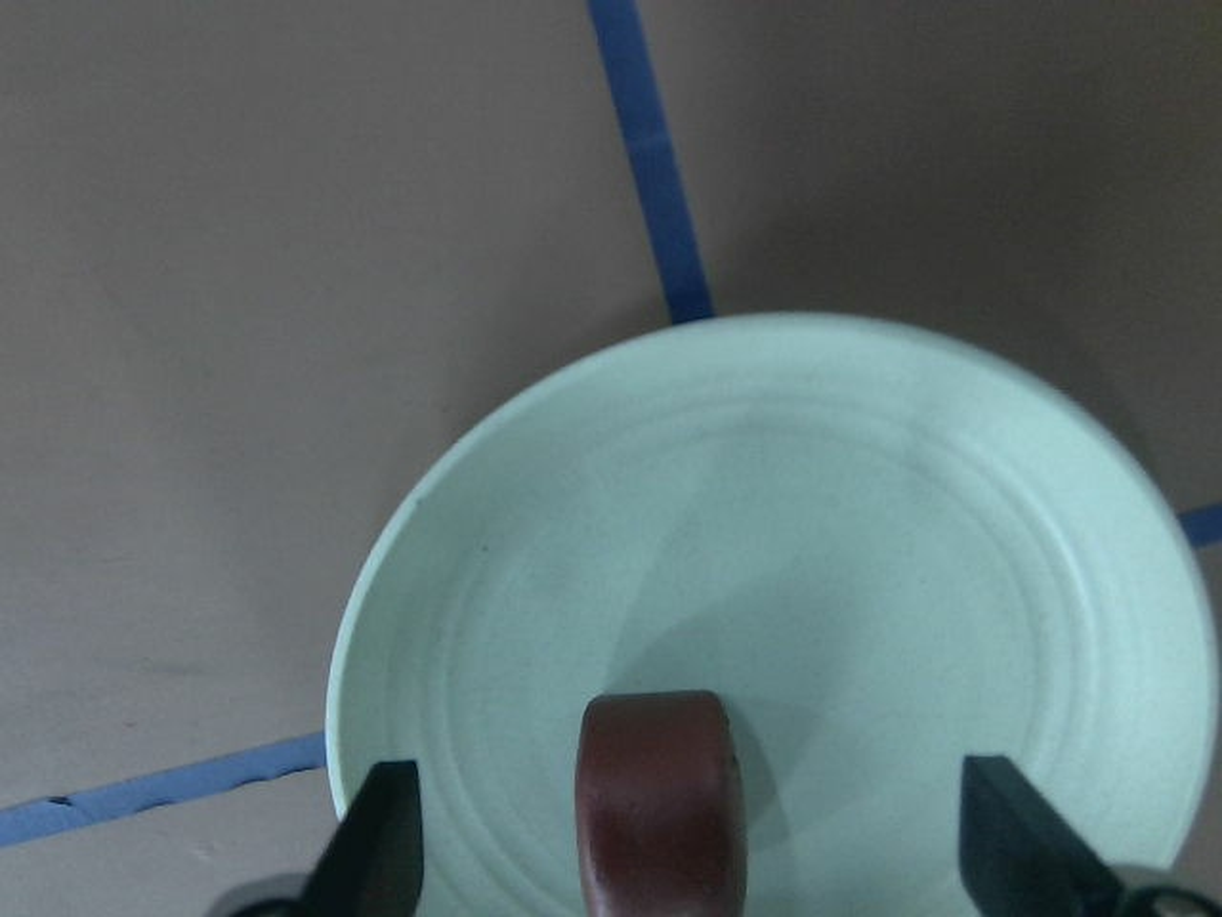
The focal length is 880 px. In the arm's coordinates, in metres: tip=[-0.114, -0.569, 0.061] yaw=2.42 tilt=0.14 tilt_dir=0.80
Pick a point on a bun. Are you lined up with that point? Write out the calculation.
Bun: at (655, 803)
Where the gripper would land: (668, 639)
Offset right in the image ~ -0.004 m
Offset up in the image ~ -0.022 m
Image right, in the arm's axes = (cos(yaw), sin(yaw)) = (cos(2.42), sin(2.42)) = (-0.751, 0.661)
Image up, in the arm's axes = (-sin(yaw), cos(yaw)) = (-0.661, -0.751)
Move = offset right * image right + offset up * image up = -0.004 * (-0.751, 0.661) + (-0.022) * (-0.661, -0.751) = (0.018, 0.014) m
Target = tip + move = (-0.114, -0.569) + (0.018, 0.014) = (-0.096, -0.555) m
Length of the move = sqrt(0.018**2 + 0.014**2) = 0.023 m
Lined up (within 0.02 m)? 0.023 >= 0.02, so no
